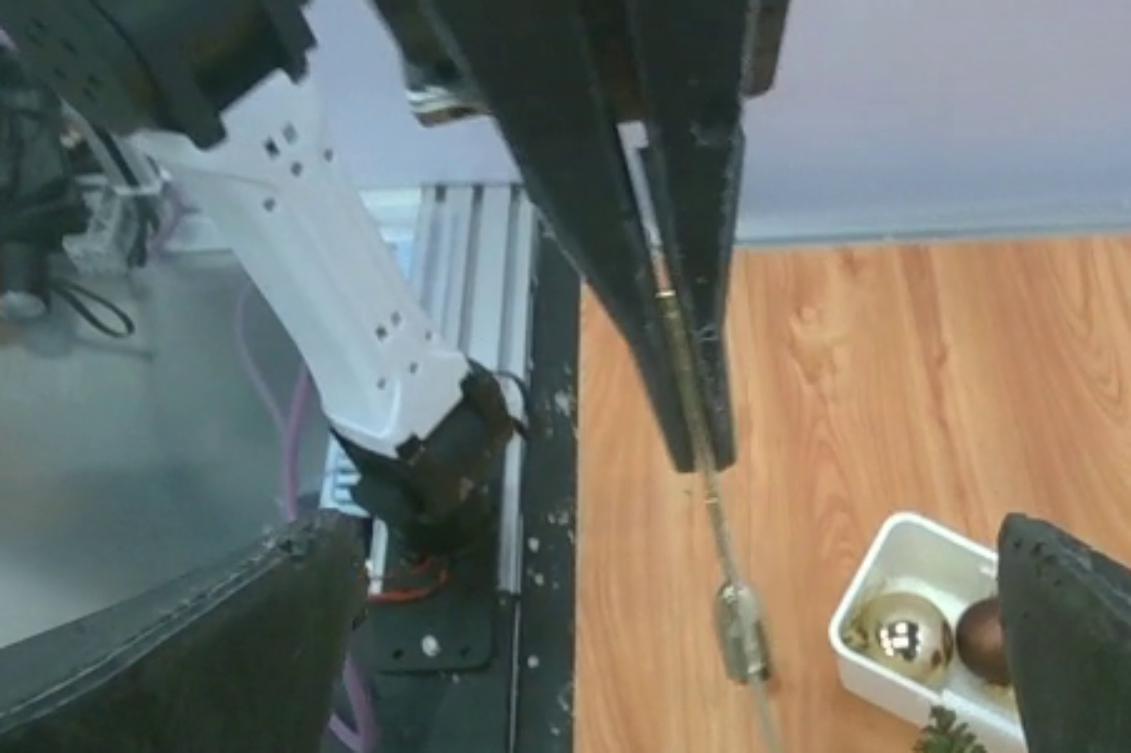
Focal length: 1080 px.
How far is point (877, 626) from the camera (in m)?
0.60
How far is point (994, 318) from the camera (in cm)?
79.0
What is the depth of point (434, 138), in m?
0.83
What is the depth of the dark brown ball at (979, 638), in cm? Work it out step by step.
Real size ≈ 4.4 cm
Edge pixels: (974, 603), (986, 682)
Apparent size = √((986 - 974)² + (682 - 603)²) = 80 px
Depth = focal length × real size / apparent size = 1080 × 4.4 / 80 = 59.4 cm
